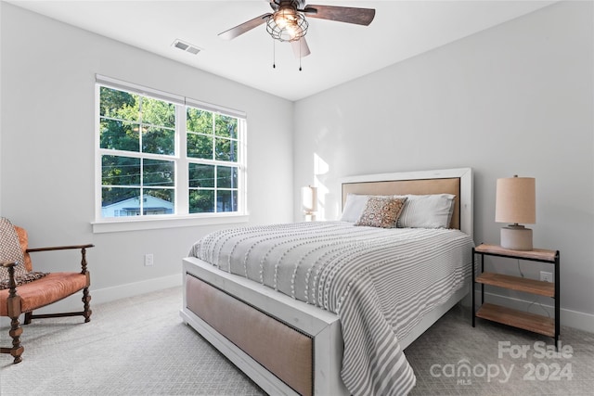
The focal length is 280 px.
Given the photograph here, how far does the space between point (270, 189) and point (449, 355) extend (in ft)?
10.7

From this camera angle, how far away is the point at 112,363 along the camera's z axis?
1.82m

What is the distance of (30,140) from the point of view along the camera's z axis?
249 cm

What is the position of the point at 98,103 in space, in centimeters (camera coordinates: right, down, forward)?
(-204, -98, 291)

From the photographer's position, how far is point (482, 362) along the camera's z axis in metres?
1.82

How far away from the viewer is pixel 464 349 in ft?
6.48

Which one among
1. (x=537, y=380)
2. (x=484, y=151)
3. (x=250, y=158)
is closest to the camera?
(x=537, y=380)

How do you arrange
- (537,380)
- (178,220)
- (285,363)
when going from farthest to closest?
1. (178,220)
2. (537,380)
3. (285,363)

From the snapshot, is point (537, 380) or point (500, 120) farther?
point (500, 120)

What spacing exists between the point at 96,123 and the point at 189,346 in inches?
94.6

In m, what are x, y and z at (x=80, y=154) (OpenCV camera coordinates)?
(-2.13, -0.43, 2.77)

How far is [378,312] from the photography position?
1.28 m

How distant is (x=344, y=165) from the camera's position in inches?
161

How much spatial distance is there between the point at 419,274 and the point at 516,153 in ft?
5.72

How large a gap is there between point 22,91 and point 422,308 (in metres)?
3.64

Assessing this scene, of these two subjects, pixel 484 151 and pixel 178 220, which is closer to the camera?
pixel 484 151

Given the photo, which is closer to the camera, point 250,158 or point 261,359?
point 261,359

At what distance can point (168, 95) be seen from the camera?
337 cm

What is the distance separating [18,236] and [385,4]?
3.60 meters

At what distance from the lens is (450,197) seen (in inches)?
110

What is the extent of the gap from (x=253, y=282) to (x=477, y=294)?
2.33m

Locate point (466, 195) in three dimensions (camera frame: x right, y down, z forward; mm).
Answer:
(1691, -28, 2816)

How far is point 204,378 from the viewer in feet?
5.46
